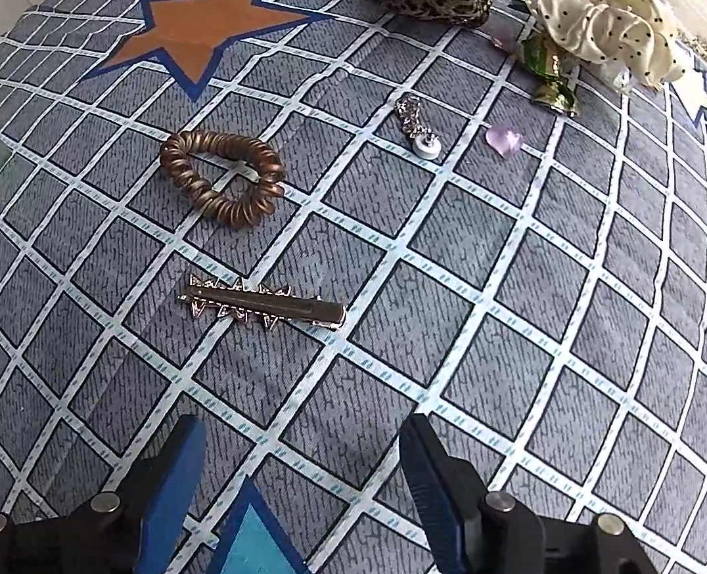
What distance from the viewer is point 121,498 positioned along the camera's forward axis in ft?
0.219

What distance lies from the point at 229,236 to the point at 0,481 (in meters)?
0.160

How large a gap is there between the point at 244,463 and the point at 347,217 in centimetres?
10.2

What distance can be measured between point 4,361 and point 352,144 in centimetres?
19.3

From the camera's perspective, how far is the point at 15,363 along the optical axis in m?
0.135

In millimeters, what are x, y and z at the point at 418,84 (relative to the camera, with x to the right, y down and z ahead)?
(37, -106, 191)

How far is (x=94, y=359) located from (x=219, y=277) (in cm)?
6.3

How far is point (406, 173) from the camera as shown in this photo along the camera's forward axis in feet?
0.558

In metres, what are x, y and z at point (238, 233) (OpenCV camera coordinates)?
(-0.046, -0.022, 0.159)

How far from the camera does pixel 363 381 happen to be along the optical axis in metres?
0.140

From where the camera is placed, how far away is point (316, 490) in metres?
0.126

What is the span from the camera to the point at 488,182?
0.550 ft

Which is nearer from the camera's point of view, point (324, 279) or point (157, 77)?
point (324, 279)

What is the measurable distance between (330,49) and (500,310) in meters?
0.164

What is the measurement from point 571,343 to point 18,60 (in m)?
0.454

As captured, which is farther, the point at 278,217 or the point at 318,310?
the point at 278,217

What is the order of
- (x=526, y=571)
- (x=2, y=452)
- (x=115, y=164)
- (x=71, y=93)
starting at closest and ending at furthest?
(x=526, y=571), (x=2, y=452), (x=115, y=164), (x=71, y=93)

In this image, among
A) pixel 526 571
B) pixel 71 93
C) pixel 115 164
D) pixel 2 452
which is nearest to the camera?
pixel 526 571

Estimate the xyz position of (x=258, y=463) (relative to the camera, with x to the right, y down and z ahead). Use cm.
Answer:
(-3.2, 6.1, 12.8)

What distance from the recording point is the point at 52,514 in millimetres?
114

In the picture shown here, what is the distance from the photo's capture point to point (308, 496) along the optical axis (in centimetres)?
12.5

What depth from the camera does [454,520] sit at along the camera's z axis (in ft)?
0.225

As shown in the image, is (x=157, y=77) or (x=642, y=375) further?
(x=157, y=77)
